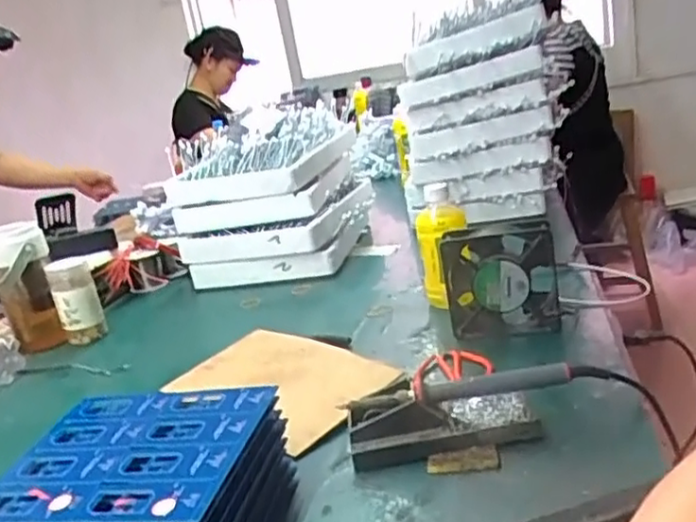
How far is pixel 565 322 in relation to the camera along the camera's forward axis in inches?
29.44

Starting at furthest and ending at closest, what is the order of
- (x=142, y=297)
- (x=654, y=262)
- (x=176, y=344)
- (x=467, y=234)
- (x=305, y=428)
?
(x=654, y=262) > (x=142, y=297) > (x=176, y=344) > (x=467, y=234) > (x=305, y=428)

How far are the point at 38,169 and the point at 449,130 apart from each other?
128.7 centimetres

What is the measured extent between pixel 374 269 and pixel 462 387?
21.37 inches

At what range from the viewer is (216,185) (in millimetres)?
1124

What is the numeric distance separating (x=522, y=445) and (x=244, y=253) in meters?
0.644

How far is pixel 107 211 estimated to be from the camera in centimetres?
240.0

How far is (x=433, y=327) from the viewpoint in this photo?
2.669ft

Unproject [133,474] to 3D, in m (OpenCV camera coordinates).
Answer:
(-0.155, 0.154, 0.488)

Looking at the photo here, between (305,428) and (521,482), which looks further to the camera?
(305,428)

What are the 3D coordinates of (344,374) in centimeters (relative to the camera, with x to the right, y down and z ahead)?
(-0.3, 11.9, 70.3)

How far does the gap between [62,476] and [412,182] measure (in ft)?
2.811

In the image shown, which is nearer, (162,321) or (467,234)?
(467,234)

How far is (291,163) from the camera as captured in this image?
1118 millimetres

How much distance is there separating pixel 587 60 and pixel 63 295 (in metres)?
1.693

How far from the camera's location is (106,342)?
100.9cm

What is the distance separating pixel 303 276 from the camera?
1107mm

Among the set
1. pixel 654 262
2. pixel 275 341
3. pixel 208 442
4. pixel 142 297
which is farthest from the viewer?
pixel 654 262

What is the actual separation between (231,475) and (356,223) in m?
0.739

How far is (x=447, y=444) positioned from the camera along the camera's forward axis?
1.847 feet

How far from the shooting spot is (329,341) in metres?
0.810

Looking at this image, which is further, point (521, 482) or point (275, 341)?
point (275, 341)

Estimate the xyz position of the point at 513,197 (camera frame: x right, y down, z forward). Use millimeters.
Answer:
(291, -112, 1180)
